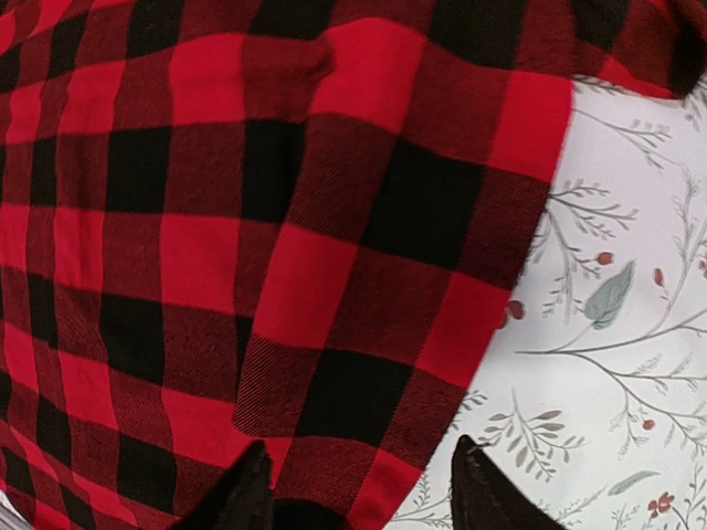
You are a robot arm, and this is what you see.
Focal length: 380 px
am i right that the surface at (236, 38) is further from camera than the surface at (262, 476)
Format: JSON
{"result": true}

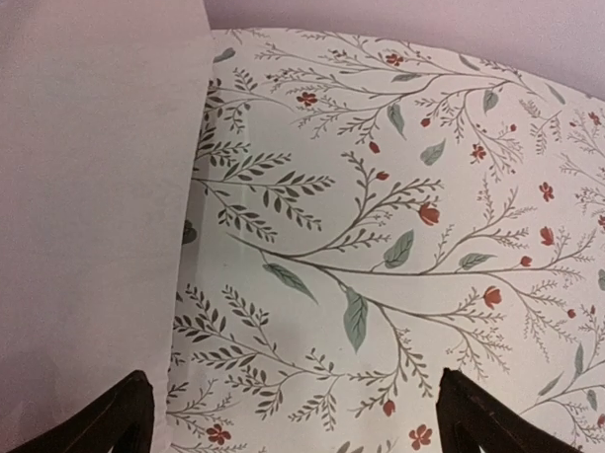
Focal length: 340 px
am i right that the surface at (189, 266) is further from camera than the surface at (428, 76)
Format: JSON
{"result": false}

